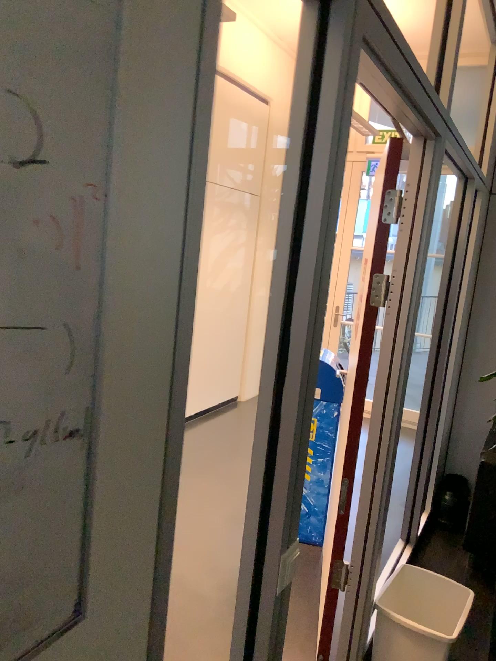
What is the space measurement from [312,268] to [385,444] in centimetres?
117

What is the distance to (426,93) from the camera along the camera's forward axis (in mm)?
1654

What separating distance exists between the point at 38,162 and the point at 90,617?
0.48m

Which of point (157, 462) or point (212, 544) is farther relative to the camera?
point (212, 544)

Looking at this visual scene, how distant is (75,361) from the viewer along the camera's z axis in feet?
1.59

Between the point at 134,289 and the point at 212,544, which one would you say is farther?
the point at 212,544

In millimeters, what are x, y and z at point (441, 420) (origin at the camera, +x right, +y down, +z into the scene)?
(1102, 553, 3115)

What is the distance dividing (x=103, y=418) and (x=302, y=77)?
30.5 inches

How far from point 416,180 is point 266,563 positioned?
4.44 ft

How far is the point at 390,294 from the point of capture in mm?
1969

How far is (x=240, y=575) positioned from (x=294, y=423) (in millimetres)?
354

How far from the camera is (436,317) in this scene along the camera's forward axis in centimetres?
297

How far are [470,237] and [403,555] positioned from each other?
5.49ft

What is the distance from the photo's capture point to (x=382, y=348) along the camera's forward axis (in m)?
2.00

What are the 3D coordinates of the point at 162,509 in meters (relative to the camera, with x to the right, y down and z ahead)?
(-0.11, 0.23, 0.69)

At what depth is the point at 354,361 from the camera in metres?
2.08

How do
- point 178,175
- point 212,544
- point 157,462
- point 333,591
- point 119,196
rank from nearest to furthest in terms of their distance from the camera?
1. point 119,196
2. point 178,175
3. point 157,462
4. point 333,591
5. point 212,544

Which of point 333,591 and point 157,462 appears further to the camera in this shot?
point 333,591

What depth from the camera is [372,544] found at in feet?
6.85

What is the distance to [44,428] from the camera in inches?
18.3

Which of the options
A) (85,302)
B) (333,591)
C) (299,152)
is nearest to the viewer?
(85,302)

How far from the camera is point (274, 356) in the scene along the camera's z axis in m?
1.08

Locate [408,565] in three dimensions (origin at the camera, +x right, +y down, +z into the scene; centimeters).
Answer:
(77, 115, 262)
